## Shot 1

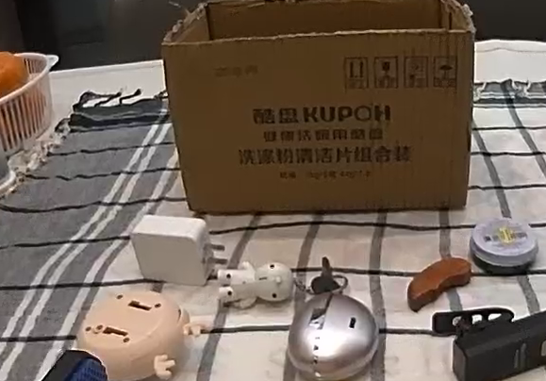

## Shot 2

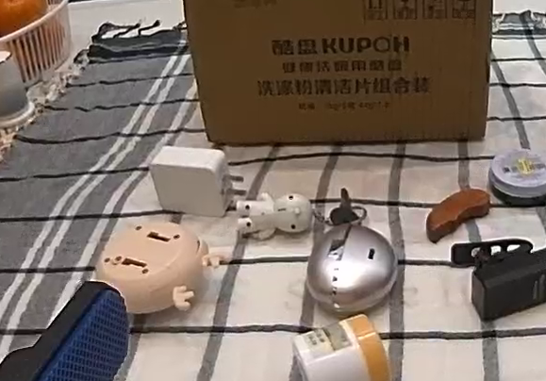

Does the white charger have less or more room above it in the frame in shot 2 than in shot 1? Less.
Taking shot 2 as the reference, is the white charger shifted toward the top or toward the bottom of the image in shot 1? Toward the bottom.
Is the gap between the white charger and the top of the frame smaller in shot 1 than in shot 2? No.
